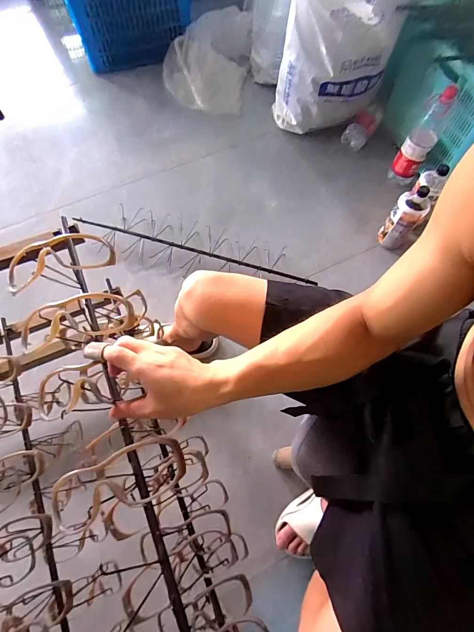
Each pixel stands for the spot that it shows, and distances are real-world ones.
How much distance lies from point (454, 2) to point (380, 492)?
4.090 ft

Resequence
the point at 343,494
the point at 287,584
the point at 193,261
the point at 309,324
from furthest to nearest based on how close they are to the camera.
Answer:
the point at 193,261
the point at 287,584
the point at 343,494
the point at 309,324

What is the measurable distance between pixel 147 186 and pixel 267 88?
24.91 inches

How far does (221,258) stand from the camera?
0.955 meters

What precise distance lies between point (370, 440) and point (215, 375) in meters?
0.251

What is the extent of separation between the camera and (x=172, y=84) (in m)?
1.252

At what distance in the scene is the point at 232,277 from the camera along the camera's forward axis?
1.576 feet

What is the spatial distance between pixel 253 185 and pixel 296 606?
1120 mm

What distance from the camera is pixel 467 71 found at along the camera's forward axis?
0.851 meters

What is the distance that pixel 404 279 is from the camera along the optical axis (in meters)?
0.349

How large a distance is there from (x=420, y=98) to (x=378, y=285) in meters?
0.981

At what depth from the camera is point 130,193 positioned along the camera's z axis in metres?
1.019

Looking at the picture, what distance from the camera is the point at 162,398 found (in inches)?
13.68

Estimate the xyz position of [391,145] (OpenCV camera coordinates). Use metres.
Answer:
(0.521, -0.575, 1.139)

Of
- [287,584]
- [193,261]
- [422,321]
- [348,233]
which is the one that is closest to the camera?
[422,321]

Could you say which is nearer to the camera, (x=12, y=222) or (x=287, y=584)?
(x=287, y=584)

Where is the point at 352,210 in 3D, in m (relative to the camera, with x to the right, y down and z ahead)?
(0.392, -0.357, 1.143)

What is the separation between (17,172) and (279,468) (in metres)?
1.143

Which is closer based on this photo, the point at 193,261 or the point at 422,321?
the point at 422,321

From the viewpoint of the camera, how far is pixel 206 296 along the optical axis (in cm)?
46.8

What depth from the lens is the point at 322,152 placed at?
3.804ft

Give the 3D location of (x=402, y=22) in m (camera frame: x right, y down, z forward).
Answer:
(0.459, -0.815, 0.937)

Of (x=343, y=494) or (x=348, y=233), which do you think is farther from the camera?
(x=348, y=233)
